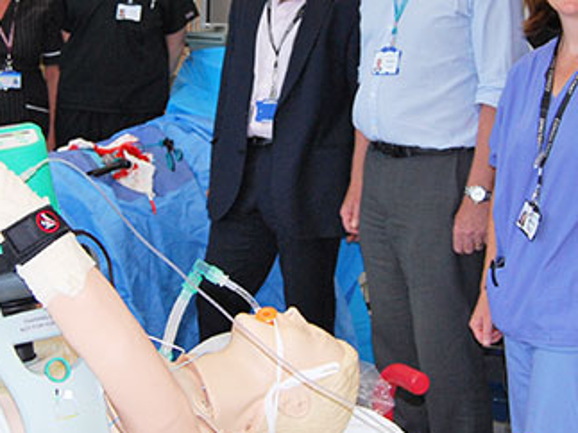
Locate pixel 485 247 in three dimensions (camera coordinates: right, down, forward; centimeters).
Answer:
(45, 7, 251)

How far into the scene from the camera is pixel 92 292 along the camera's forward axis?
1.40 meters

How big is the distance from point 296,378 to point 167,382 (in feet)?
1.02

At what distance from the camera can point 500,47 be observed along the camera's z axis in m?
2.47

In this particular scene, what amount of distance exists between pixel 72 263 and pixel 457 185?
1333mm

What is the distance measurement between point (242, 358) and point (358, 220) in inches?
40.5

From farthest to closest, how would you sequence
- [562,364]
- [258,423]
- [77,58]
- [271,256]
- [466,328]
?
[77,58]
[271,256]
[466,328]
[562,364]
[258,423]

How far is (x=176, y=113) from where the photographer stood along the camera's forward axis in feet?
12.4

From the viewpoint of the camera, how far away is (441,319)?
257 centimetres

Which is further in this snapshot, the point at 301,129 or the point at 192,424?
the point at 301,129

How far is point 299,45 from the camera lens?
2861 mm

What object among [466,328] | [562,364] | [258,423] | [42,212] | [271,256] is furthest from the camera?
[271,256]

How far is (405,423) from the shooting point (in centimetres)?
277

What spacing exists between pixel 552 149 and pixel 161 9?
7.22 feet

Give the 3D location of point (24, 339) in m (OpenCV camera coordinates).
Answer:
(-0.36, 0.17, 1.48)

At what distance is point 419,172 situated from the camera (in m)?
2.54

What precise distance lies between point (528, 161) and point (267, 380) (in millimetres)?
717

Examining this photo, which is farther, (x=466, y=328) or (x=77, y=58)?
(x=77, y=58)

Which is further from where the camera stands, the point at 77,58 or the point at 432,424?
the point at 77,58

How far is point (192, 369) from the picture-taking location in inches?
69.7

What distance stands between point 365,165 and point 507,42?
0.45m

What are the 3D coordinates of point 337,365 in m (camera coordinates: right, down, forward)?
(0.08, 0.24, 1.77)

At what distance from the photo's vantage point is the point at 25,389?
147 centimetres
